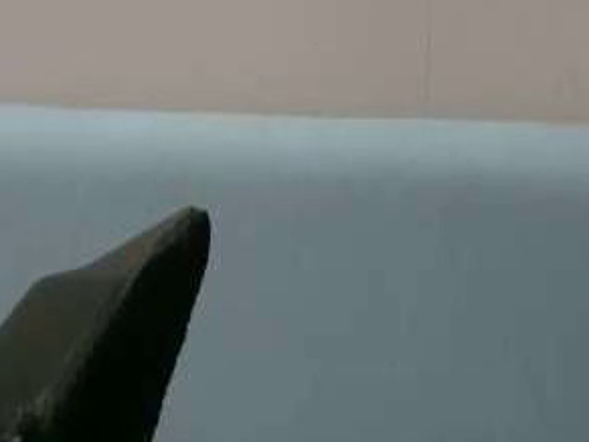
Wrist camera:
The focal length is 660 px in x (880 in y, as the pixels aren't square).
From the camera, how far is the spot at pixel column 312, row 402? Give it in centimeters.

Close to 36.7 cm.

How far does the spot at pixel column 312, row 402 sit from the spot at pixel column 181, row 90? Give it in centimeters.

Approximately 19.6 cm.

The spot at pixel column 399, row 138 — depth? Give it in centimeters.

Roughly 35.4 cm from the viewpoint.

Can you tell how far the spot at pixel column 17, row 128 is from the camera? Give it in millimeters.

Somewhere near 392 mm.

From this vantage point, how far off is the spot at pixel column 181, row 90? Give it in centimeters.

47.2 cm, roughly.

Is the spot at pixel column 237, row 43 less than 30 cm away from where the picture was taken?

No.

